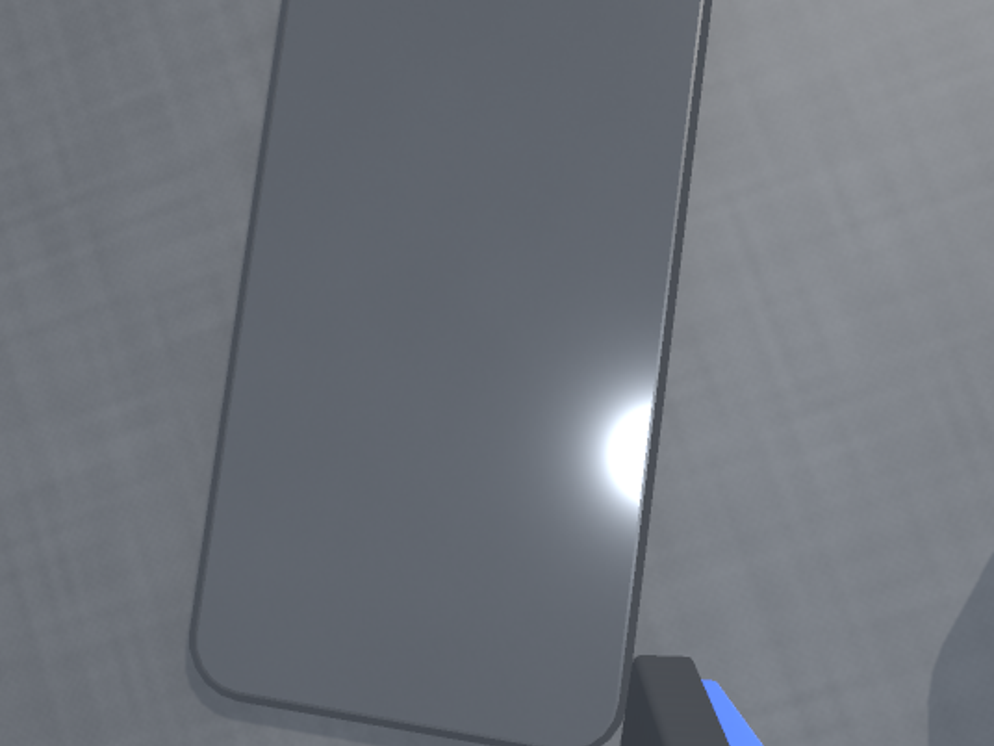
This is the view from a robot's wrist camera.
Query: Relative to my fingertips, how far to the side is the phone located at column 453, row 349 (cm)? Return JSON. Positive means right.
Result: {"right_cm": 2.0}
Query: Relative to my fingertips, how far to the side is the point at column 481, row 117 (cm)? Return JSON. Use signs: + is right.
Result: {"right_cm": 2.4}
Query: Relative to my fingertips, how far to the side is the point at column 423, row 180 (cm)? Return JSON. Count right as positive.
Result: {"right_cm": 1.5}
Query: what depth is the phone located at column 453, row 349 at
(in cm) Return JSON.
Result: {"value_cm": 16.1}
Query: Along the tool's pointing axis, how far past the tip is the point at column 481, row 117 (cm)? Return JSON.
Result: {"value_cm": 9.3}
Query: What's the remaining forward stroke to the point at column 423, row 180 (cm)? Return JSON.
Result: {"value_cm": 8.9}
